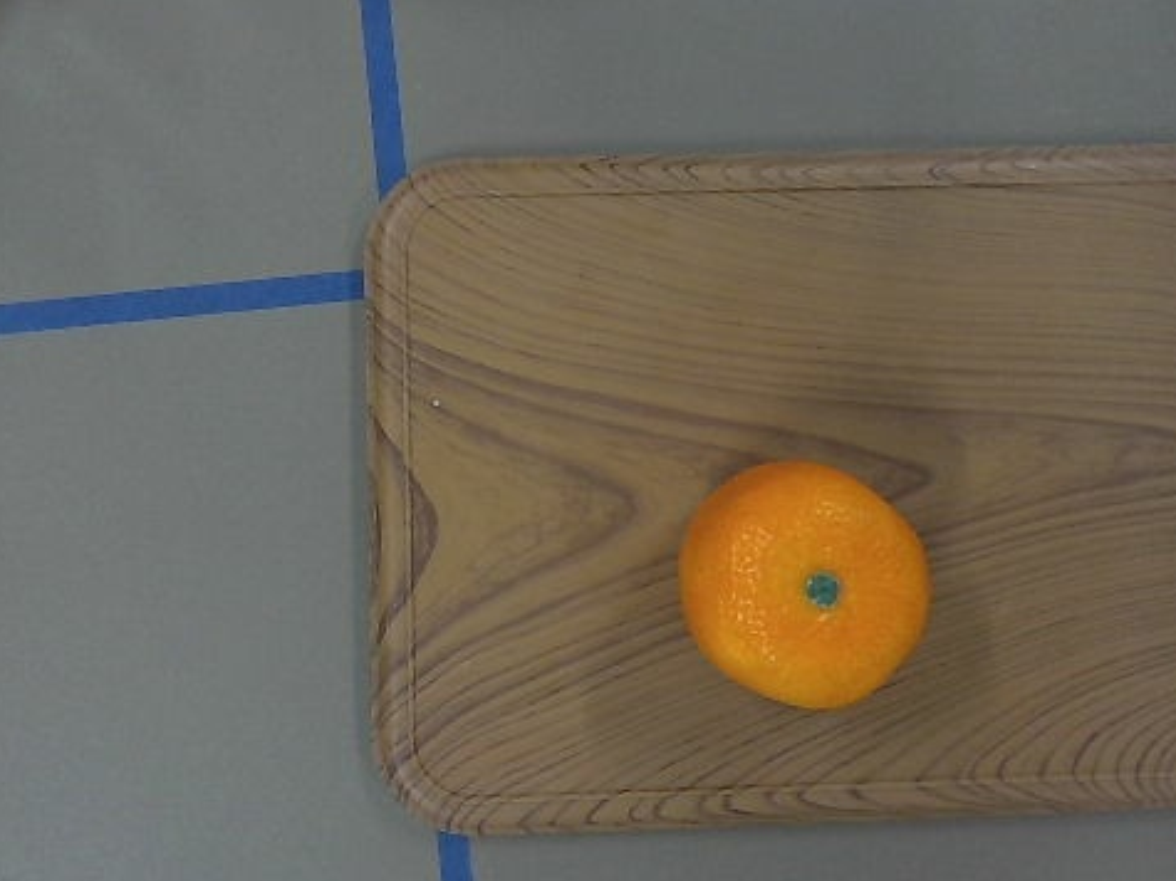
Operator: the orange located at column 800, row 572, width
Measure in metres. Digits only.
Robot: 0.072
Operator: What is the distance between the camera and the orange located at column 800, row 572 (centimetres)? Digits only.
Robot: 32.9
